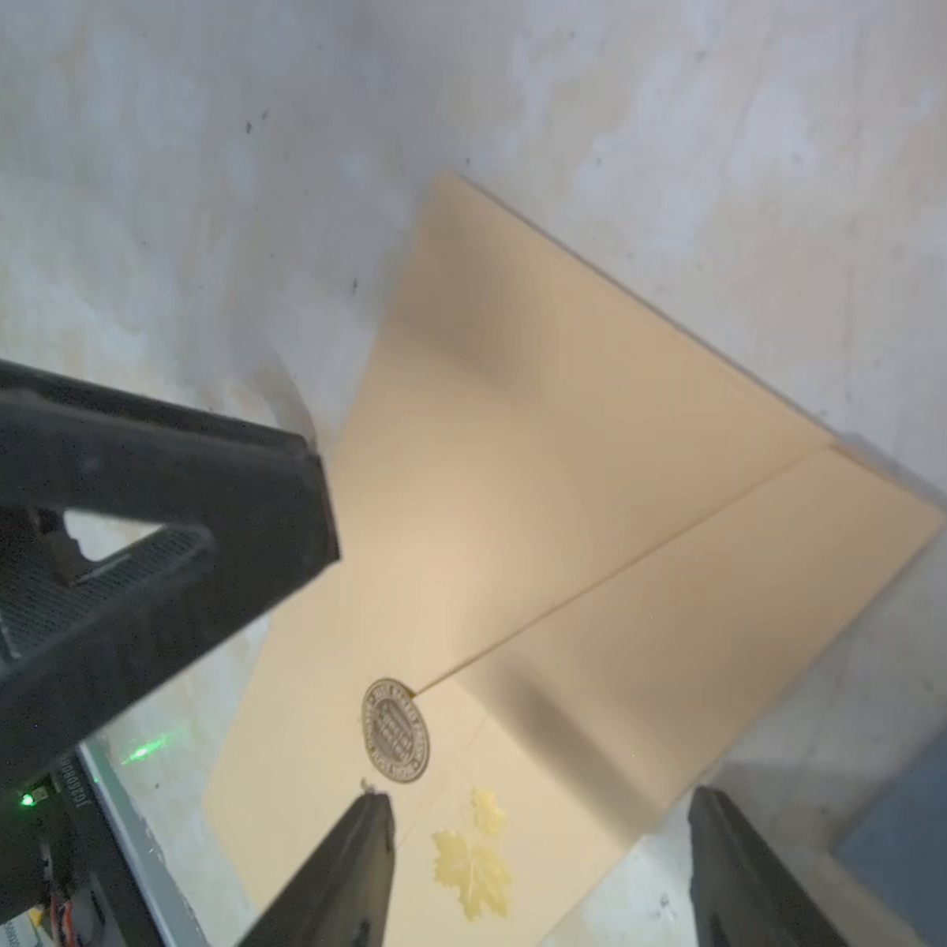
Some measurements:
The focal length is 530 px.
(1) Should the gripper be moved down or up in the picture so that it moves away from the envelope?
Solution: Down.
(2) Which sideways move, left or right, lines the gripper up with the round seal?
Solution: Left.
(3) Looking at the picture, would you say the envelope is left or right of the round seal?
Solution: Right.
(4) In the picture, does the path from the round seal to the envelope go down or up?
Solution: Up.
